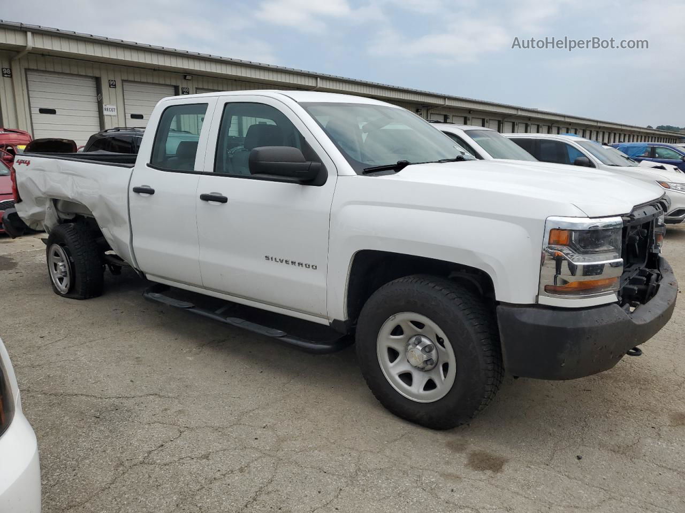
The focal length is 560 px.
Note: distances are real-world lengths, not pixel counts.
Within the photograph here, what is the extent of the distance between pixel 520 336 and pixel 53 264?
4863mm

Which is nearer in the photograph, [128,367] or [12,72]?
[128,367]

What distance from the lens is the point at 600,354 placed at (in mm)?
2650

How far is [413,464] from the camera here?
9.17 ft

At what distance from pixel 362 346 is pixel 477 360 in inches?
27.7

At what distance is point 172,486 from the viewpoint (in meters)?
2.60

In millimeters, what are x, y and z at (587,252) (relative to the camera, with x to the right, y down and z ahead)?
(1135, -19, 2576)

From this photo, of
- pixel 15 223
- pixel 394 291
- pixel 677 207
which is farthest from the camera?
pixel 677 207

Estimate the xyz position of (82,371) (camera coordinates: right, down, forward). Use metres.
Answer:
(-1.81, 0.80, 3.87)

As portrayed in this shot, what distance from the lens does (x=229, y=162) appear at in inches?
153

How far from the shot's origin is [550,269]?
256cm

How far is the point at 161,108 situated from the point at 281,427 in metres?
2.79

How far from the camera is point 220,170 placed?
3914 millimetres

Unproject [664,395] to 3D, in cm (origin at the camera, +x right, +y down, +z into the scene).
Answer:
(205, 89, 354)

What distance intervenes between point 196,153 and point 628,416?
10.9 ft

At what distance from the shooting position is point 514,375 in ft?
9.16

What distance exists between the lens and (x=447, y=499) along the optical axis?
8.26 ft

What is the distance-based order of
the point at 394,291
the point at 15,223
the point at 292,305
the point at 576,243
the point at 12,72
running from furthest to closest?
the point at 12,72 > the point at 15,223 > the point at 292,305 > the point at 394,291 > the point at 576,243

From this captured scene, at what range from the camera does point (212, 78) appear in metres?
19.8

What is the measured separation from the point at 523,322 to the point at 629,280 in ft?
2.83

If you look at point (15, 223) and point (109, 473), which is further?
point (15, 223)

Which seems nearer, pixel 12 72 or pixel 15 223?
pixel 15 223

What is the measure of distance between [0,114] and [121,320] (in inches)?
535
